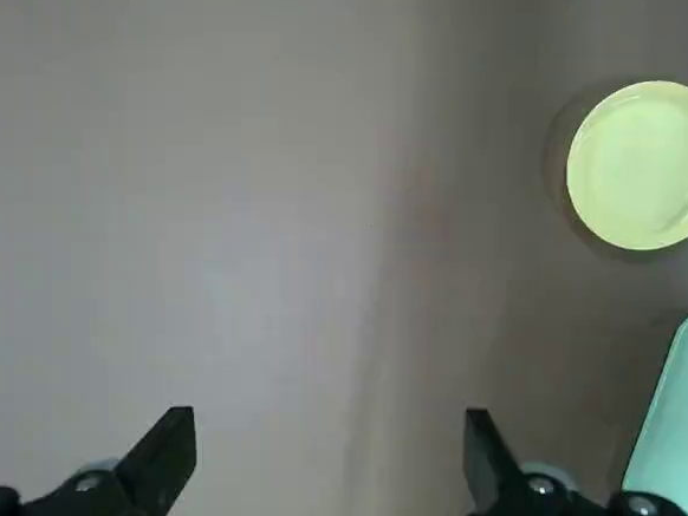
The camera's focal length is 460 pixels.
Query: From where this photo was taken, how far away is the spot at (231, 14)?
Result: approx. 51.4 centimeters
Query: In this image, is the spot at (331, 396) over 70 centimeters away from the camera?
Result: nope
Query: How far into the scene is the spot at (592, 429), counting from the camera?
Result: approx. 55.9 centimeters
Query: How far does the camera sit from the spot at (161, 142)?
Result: approx. 53.2 centimeters
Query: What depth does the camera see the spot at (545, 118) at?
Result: approx. 51.7 centimeters
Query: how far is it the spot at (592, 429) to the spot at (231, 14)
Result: approx. 65.4 centimeters
